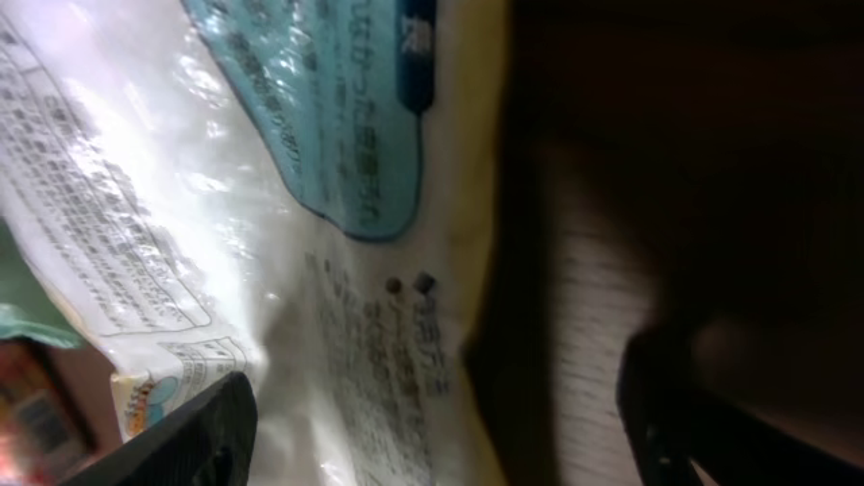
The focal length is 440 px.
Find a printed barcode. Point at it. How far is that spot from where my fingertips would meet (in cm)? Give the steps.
Where the fingertips would meet: pixel (427, 402), depth ~ 9.5 cm
Printed barcode: pixel (41, 419), depth ~ 20.4 cm
Forward = object depth - fingertip depth = 20.4 - 9.5 = 10.9 cm
Right of the fingertips ~ -18.1 cm
Down from the fingertips ~ 4.9 cm
Total distance = sqrt(forward**2 + right**2 + down**2) = sqrt(10.9**2 + (-18.1)**2 + 4.9**2) = 21.7 cm
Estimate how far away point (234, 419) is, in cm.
8.6
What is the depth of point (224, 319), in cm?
11.4
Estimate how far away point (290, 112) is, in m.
0.08
